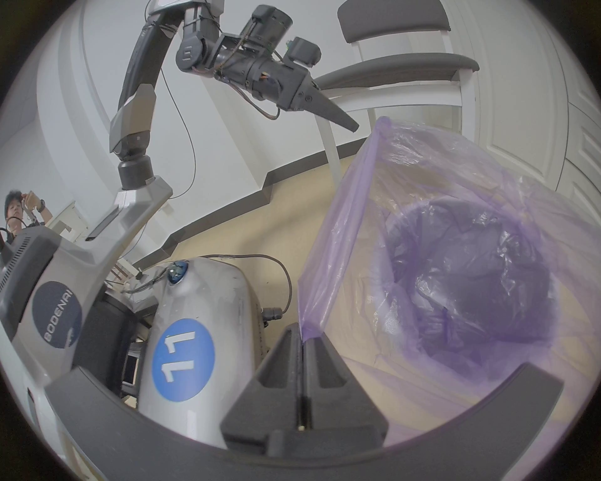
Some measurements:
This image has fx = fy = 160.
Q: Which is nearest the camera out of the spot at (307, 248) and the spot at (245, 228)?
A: The spot at (307, 248)
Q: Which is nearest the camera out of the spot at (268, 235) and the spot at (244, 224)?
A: The spot at (268, 235)
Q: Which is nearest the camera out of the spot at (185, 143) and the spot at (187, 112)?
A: The spot at (187, 112)
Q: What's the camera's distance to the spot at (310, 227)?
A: 61.7 cm
